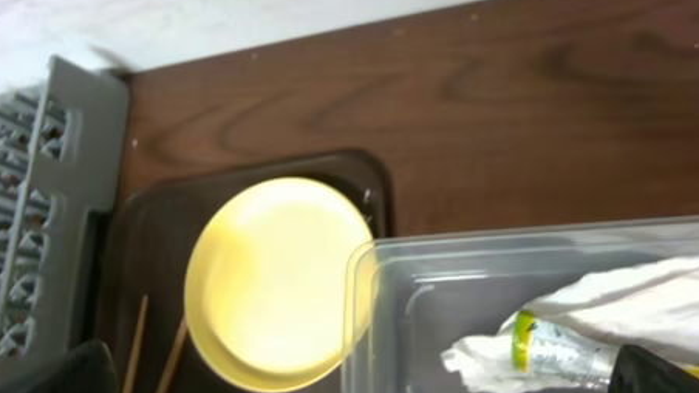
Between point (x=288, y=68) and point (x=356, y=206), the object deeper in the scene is point (x=288, y=68).
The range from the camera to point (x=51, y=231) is 48.7cm.
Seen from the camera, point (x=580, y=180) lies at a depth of 39.8cm.
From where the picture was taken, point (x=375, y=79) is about 49.5cm away.
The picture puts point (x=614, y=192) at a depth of 38.7cm.
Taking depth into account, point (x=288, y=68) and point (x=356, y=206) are 17.9cm apart.
